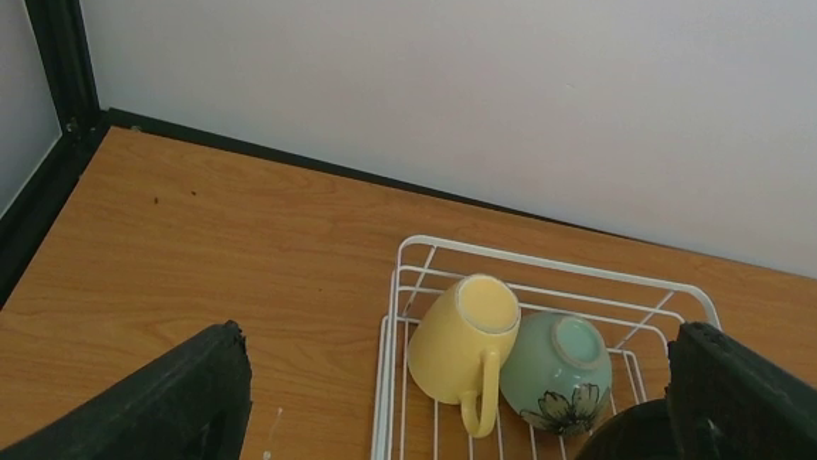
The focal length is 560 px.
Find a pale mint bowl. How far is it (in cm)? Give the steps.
Position in the image: (555, 374)
Endpoints: (537, 428), (582, 319)
Size in the image = sqrt((582 - 537)^2 + (428 - 319)^2) = 118 px
Actual size: about 10.4 cm
Depth = focal length * actual size / size in the image = 560 * 10.4 / 118 = 49.4 cm
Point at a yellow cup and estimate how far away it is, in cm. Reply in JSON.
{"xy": [460, 344], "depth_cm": 43.7}
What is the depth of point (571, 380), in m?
0.485
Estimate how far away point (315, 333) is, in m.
0.498
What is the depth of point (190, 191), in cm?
54.8
